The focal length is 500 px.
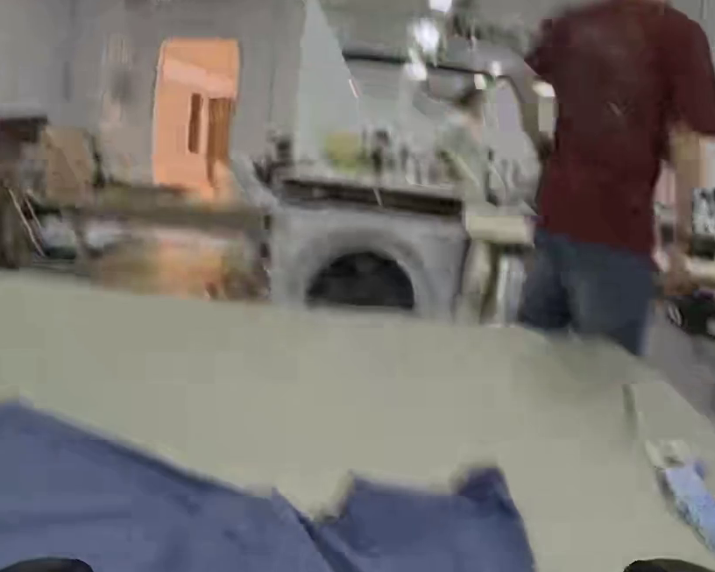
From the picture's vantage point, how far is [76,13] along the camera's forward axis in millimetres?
5122

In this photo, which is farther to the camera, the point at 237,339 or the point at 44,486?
the point at 237,339

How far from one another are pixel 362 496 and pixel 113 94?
6677 mm

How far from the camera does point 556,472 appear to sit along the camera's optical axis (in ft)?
1.834

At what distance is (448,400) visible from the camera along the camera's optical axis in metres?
0.731

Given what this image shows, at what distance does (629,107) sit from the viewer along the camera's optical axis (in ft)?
3.251

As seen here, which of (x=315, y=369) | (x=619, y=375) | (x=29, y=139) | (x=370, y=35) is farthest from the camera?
(x=370, y=35)

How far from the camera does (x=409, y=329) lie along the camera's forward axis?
3.410 ft

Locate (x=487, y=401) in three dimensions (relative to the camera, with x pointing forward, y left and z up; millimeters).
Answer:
(739, -202, -177)

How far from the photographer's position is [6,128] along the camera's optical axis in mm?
4352

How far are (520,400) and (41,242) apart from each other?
4254 mm

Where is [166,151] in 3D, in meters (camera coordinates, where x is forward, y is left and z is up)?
(6.352, 2.581, 1.872)

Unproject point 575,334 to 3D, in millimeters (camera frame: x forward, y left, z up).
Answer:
(1129, -527, -110)

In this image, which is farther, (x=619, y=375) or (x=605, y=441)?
(x=619, y=375)

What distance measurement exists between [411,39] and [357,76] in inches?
42.45

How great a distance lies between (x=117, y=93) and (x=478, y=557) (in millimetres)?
6876

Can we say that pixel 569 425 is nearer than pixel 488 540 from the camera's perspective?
No

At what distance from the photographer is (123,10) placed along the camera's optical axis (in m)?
5.396

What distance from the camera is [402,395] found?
72.9cm

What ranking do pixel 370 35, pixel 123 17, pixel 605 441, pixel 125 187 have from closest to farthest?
pixel 605 441
pixel 125 187
pixel 123 17
pixel 370 35

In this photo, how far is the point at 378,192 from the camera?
1.475 meters

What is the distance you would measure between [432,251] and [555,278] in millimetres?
397

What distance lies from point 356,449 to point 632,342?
0.880 metres
